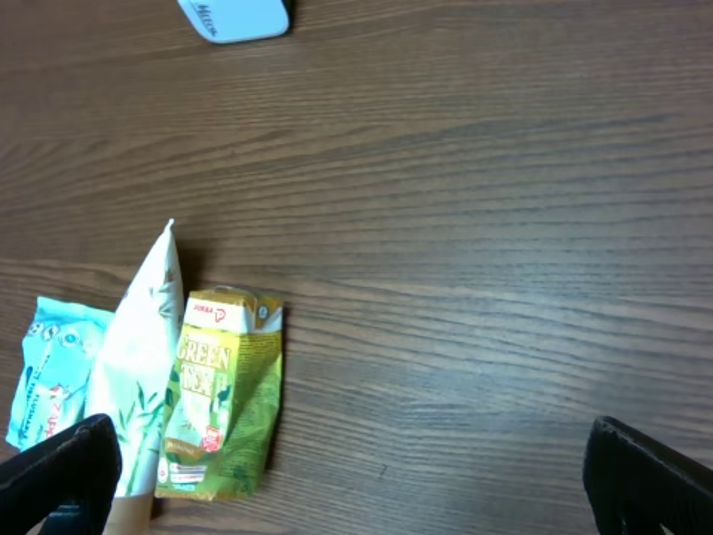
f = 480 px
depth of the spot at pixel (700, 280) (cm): 28
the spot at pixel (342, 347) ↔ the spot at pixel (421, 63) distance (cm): 22
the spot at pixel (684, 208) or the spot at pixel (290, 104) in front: spot at pixel (684, 208)
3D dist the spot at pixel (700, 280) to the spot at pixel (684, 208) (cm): 4
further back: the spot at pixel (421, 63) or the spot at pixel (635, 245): spot at pixel (421, 63)
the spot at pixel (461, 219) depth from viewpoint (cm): 33
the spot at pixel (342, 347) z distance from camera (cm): 33
